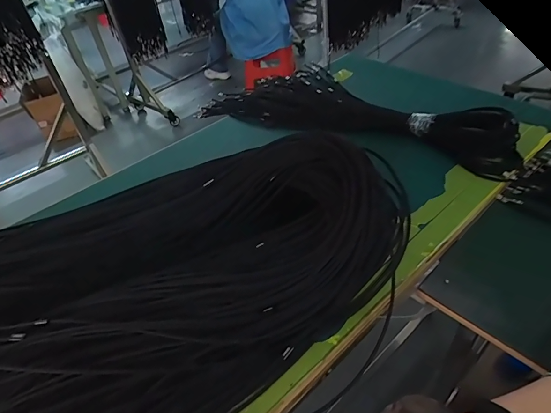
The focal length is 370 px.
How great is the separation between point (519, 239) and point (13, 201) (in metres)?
2.38

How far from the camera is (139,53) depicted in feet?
7.43

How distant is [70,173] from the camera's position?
2.10 meters

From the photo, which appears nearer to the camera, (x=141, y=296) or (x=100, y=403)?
(x=100, y=403)

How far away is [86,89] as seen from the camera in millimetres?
2260

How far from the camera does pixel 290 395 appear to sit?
0.42m

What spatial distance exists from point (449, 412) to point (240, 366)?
36.7cm

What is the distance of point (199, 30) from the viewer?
8.201 ft

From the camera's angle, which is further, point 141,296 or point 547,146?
point 547,146

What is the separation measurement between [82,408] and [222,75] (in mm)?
2692

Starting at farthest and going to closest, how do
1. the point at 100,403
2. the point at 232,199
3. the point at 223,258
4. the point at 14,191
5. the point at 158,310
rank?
1. the point at 14,191
2. the point at 232,199
3. the point at 223,258
4. the point at 158,310
5. the point at 100,403

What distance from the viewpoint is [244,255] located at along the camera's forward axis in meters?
0.51

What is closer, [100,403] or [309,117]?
[100,403]

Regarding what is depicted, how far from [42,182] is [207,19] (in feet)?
5.00

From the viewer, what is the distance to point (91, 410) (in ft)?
1.29

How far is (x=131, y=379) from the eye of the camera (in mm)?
409

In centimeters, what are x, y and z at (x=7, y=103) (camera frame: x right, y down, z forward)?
(-116.4, -44.8, 160.2)

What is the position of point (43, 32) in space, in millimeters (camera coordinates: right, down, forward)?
(-1301, -980, 2072)

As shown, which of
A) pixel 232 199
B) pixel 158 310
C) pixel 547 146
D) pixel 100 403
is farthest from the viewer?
pixel 547 146

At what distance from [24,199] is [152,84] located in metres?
1.04

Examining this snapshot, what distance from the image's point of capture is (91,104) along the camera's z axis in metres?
2.33

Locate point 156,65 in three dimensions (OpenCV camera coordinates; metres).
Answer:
(-0.762, -0.903, 2.367)

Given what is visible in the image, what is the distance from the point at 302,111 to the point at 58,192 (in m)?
1.87
